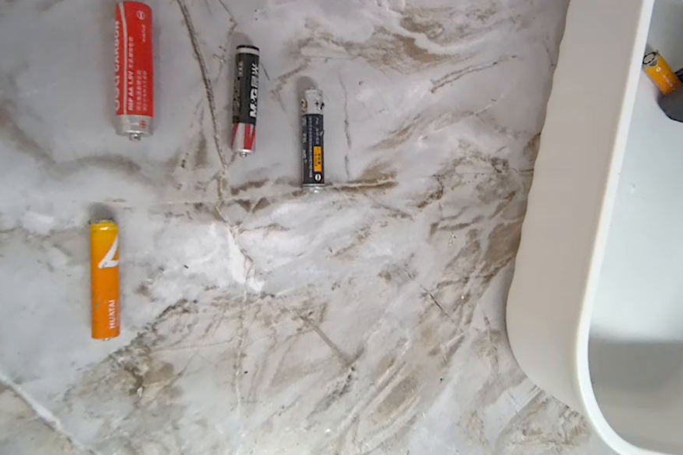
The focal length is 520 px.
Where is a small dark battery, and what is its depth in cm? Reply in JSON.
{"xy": [248, 56], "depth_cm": 21.8}
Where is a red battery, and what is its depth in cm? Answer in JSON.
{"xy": [134, 17], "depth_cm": 20.0}
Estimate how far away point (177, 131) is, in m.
0.22
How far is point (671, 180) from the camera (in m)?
0.30
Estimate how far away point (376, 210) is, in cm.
24.8
